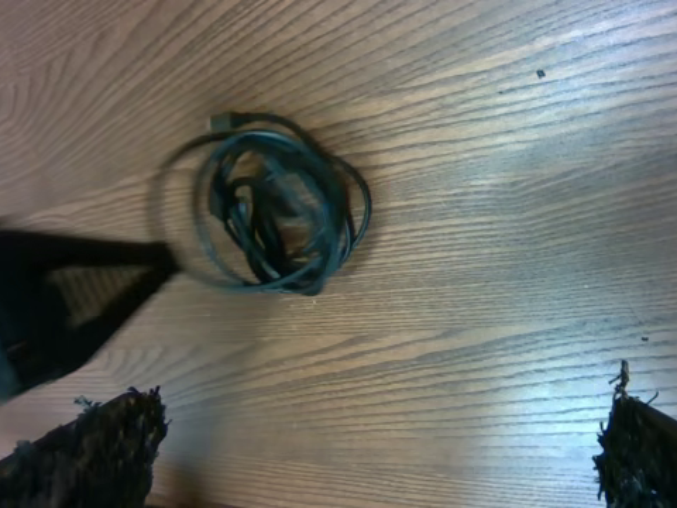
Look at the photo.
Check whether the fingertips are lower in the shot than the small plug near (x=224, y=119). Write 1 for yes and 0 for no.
1.
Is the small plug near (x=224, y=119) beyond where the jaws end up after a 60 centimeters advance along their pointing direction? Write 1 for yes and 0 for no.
0
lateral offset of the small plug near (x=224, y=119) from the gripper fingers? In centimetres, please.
Left by 12.4 centimeters.
